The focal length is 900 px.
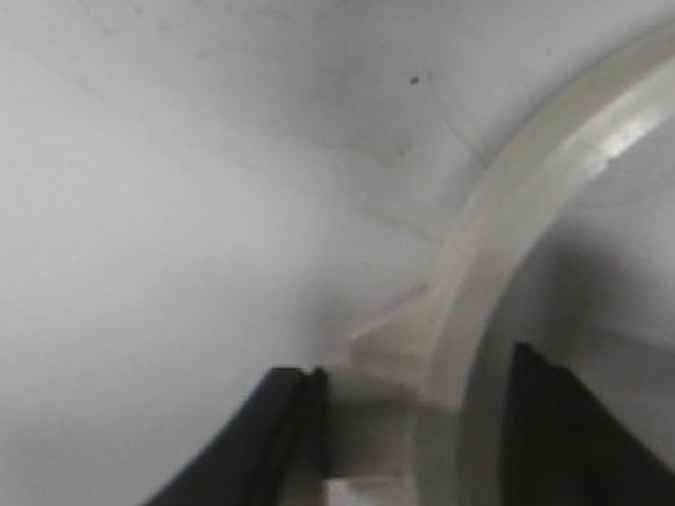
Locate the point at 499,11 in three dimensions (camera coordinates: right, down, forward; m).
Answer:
(0.022, -0.033, 0.121)

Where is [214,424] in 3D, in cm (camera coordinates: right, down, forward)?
(-1.9, 2.6, 14.1)

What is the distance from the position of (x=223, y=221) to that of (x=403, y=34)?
3.7 cm

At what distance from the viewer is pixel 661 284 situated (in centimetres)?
13.1

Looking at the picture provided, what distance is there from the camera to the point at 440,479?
0.127m

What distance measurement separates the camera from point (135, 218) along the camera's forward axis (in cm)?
13.2

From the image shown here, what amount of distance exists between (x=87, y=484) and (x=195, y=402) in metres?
0.022

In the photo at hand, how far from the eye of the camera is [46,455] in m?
0.144

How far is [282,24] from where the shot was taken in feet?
0.404

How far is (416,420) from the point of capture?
0.124 m

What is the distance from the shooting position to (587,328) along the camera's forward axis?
13.4 centimetres

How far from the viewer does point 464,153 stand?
4.99 inches

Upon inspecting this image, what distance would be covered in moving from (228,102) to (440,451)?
0.057 meters

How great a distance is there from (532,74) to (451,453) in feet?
0.177

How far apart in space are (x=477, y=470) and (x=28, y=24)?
0.091m

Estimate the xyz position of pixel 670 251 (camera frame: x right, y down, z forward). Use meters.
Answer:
(0.049, 0.000, 0.130)

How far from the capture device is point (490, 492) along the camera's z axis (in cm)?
14.0

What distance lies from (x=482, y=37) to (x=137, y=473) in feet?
0.275
